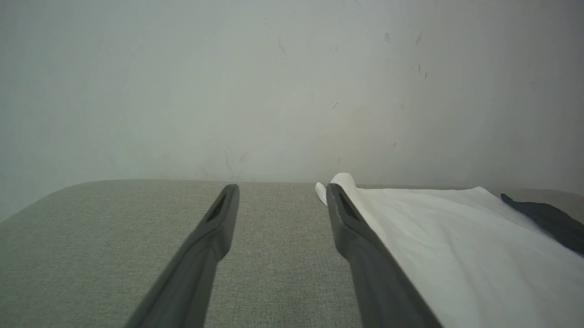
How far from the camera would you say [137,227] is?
0.886ft

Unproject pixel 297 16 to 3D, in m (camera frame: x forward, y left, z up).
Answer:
(0.411, -0.012, 0.261)

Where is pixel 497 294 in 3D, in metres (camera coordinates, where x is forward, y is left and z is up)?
(0.193, -0.185, -0.122)

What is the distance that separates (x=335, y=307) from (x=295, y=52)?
41.5 cm

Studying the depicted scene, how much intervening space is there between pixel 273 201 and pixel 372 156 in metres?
0.306

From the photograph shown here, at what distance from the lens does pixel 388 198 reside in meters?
0.360

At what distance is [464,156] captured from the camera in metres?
0.546

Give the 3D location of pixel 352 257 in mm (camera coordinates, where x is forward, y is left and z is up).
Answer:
(76, -21, -33)

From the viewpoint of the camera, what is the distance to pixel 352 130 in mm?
507

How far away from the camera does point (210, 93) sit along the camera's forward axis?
46.4 cm

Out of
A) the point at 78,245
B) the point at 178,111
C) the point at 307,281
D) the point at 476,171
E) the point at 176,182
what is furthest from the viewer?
the point at 476,171

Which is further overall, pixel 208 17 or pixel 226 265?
pixel 208 17

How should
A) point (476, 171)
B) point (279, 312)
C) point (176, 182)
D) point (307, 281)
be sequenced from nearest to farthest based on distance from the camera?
1. point (279, 312)
2. point (307, 281)
3. point (176, 182)
4. point (476, 171)

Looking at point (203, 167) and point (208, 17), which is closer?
point (208, 17)

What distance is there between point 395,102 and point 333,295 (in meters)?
0.421

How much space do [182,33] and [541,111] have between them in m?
0.805

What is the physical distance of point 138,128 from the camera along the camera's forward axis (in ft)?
1.607

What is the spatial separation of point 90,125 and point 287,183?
1.497 ft

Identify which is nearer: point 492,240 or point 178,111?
point 492,240

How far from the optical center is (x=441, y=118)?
503 millimetres

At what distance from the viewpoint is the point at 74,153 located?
0.509 m

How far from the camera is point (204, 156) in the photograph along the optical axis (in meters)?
0.523

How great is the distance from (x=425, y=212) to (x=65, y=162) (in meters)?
0.754
